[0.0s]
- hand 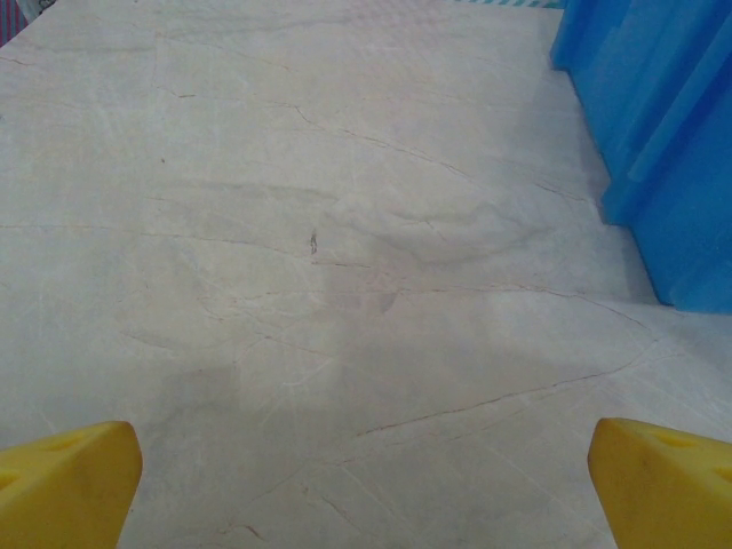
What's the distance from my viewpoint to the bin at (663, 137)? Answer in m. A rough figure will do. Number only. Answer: 0.16
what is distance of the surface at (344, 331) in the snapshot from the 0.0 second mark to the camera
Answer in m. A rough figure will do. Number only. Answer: 0.17
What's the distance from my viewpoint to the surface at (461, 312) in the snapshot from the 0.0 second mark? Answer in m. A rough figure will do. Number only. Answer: 0.17
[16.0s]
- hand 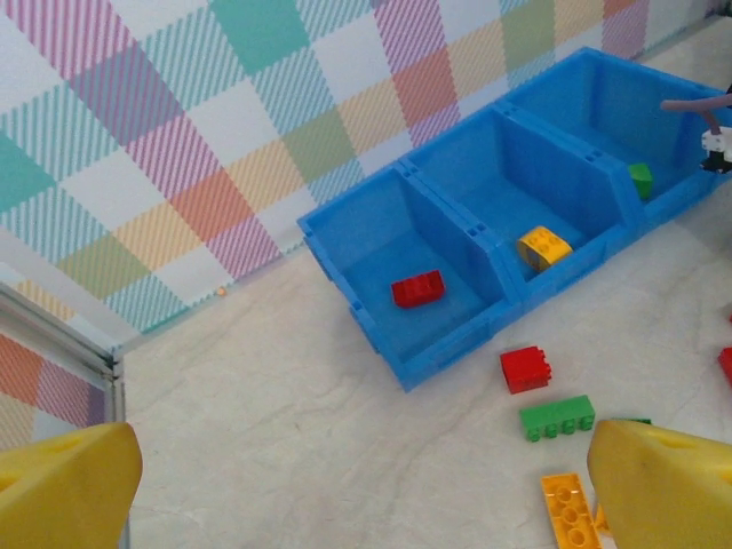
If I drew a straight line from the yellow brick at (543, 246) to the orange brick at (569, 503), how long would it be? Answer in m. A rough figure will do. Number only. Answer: 0.27
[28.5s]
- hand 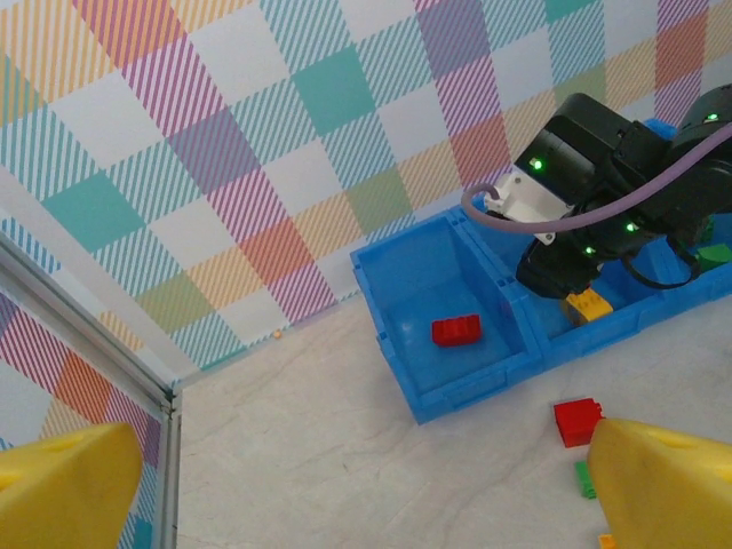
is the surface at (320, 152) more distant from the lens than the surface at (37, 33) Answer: yes
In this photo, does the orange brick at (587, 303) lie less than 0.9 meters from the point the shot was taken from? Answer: yes
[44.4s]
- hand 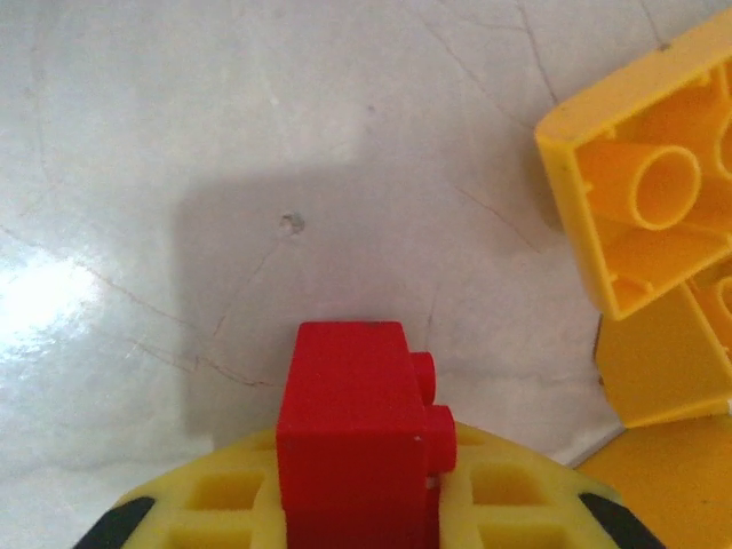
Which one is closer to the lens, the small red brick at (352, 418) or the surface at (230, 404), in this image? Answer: small red brick at (352, 418)
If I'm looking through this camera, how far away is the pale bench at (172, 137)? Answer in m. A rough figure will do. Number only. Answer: 0.07
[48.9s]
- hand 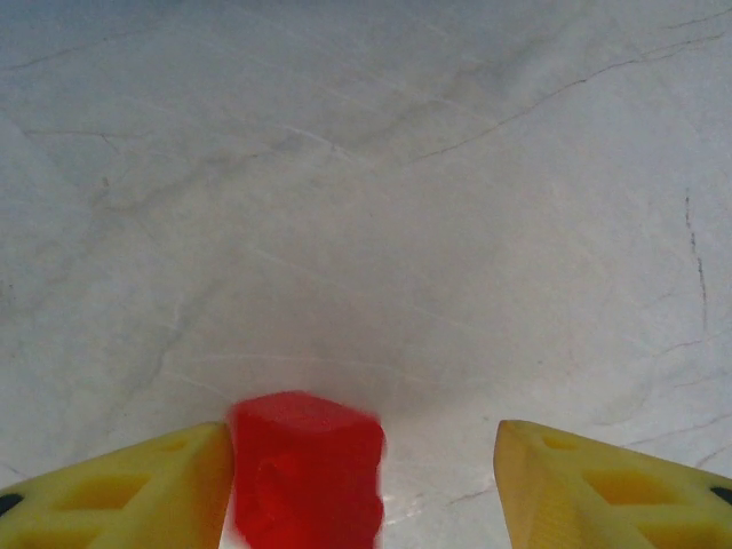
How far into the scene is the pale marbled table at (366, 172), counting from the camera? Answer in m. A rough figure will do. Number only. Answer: 0.12
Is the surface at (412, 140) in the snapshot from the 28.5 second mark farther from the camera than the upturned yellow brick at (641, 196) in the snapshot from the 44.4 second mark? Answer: yes
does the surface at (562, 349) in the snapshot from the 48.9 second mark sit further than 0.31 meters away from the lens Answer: no
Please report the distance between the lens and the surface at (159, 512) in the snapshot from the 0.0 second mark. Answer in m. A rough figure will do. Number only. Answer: 0.13
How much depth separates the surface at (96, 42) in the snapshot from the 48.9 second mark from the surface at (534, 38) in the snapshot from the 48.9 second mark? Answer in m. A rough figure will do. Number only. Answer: 0.02
